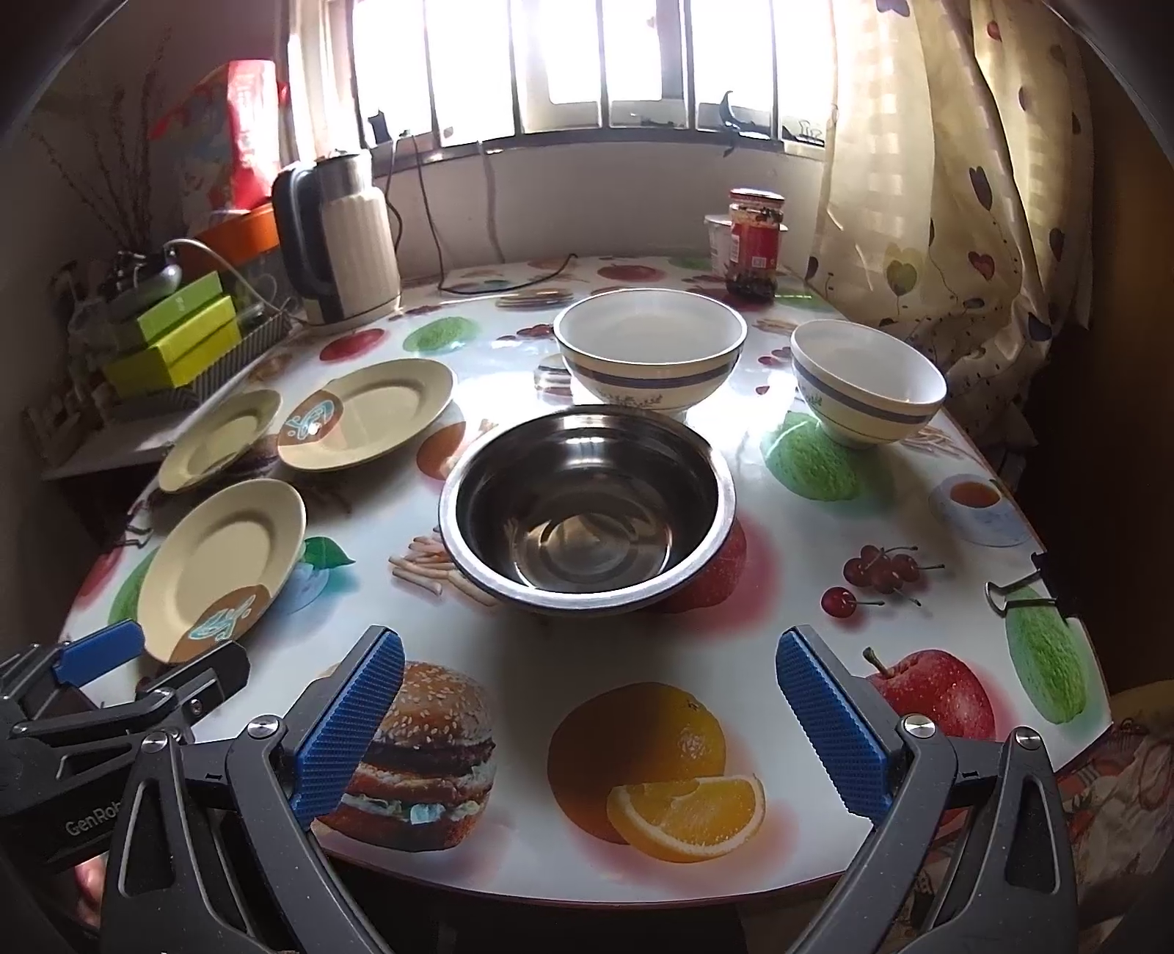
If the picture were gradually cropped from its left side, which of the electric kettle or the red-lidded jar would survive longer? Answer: the red-lidded jar
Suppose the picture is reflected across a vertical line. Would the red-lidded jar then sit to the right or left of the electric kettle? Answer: left
